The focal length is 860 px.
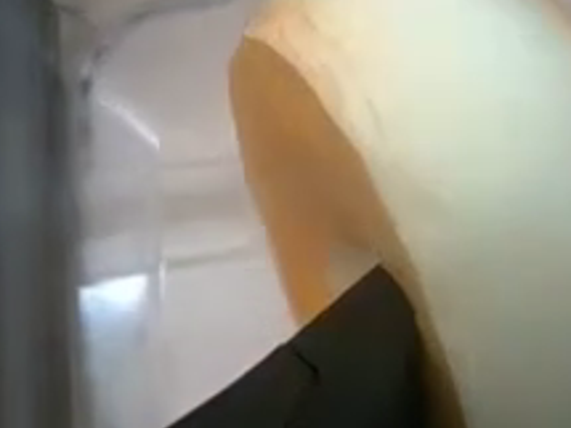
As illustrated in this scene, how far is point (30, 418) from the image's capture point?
0.218 metres

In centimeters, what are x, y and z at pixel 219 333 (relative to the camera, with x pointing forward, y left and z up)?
(22.3, 1.5, -2.9)

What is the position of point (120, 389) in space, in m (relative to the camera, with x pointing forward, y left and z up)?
(0.225, 0.038, -0.041)

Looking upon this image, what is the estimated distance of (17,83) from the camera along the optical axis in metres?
0.239

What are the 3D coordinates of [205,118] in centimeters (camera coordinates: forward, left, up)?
(23.5, 2.0, 2.6)

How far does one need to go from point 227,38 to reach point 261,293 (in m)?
0.070

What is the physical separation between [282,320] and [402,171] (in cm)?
14.7

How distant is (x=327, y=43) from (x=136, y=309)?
15.4cm

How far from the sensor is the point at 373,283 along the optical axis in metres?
0.089

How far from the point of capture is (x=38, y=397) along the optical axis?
8.67 inches

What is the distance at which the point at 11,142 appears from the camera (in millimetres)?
235

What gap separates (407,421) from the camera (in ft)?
0.253

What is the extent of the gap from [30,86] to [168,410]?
9.1 cm

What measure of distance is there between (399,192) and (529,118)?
14 mm

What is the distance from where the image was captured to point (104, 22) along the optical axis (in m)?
0.246

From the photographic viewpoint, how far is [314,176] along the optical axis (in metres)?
0.104

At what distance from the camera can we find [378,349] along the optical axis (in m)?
0.075
